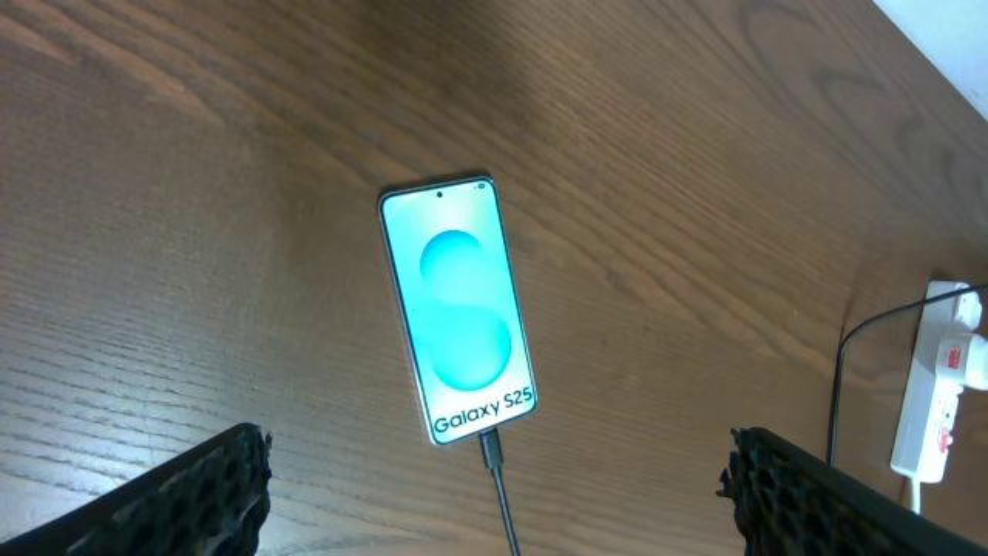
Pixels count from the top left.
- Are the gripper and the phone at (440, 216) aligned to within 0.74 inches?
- nope
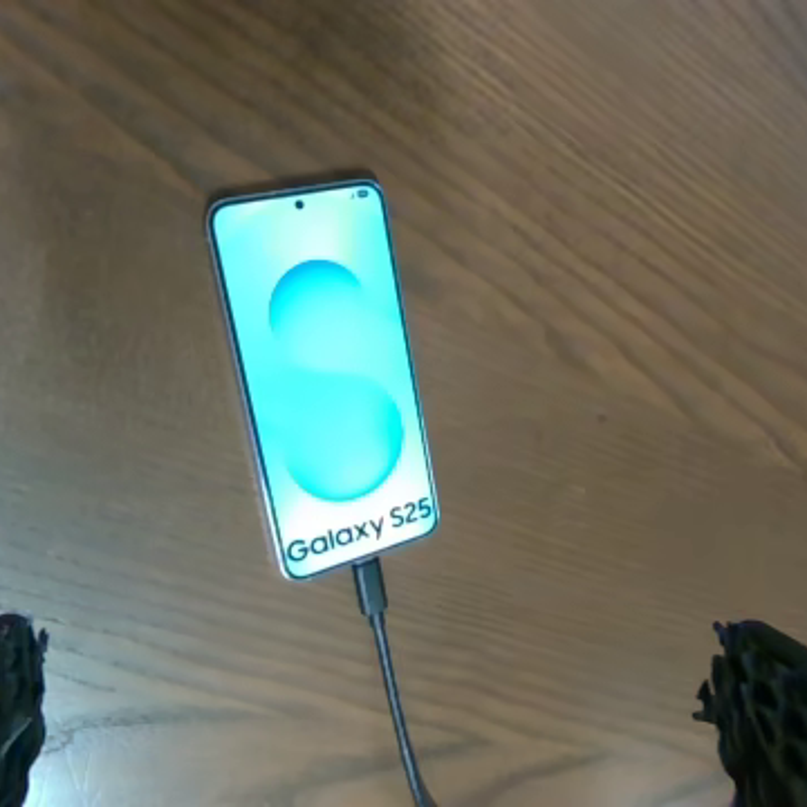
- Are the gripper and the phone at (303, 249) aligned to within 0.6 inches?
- nope
